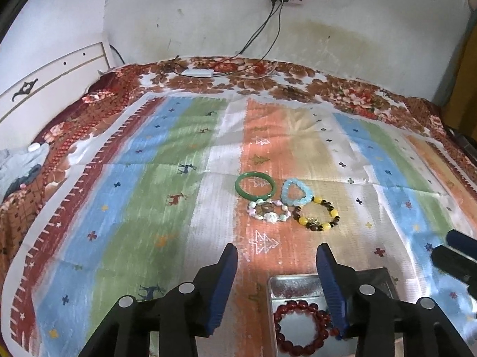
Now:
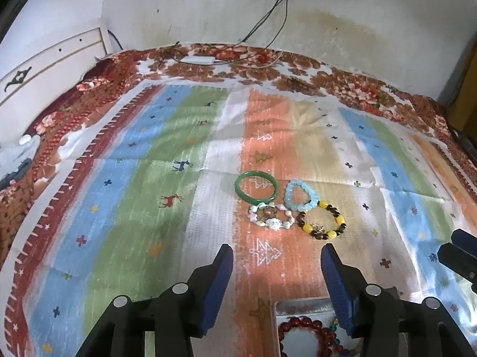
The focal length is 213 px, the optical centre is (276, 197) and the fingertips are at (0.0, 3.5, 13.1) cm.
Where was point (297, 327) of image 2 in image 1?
[293, 309]
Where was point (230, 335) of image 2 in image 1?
[230, 317]
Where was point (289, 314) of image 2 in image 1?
[286, 297]
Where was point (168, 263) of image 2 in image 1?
[174, 252]
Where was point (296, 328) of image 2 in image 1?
[293, 310]
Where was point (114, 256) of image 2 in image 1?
[123, 248]
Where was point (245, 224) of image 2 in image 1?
[244, 218]
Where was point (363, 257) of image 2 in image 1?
[357, 246]
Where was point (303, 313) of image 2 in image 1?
[300, 296]
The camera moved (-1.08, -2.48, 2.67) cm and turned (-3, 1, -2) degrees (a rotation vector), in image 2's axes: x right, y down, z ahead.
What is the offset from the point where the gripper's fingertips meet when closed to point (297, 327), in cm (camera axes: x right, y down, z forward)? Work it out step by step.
In image 1: (293, 309)
Lens distortion: too large to triangulate
Estimated depth ≈ 20.8 cm
Right of the camera ≈ 2.3 cm
Down from the camera ≈ 14.7 cm
Offset = (right, down, depth) - fingertips = (2.3, 14.7, 20.8) - (0.0, 3.5, 13.1) = (2.3, 11.2, 7.7) cm
If I closed now, would that point be between the fingertips? no
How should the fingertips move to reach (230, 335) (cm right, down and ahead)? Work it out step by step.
In image 1: (230, 317)
Lens distortion: too large to triangulate
Estimated depth ≈ 18.8 cm
Right of the camera ≈ -4.9 cm
Down from the camera ≈ 14.7 cm
Offset = (right, down, depth) - fingertips = (-4.9, 14.7, 18.8) - (0.0, 3.5, 13.1) = (-4.9, 11.2, 5.7) cm
If I closed now, would that point be between the fingertips? no
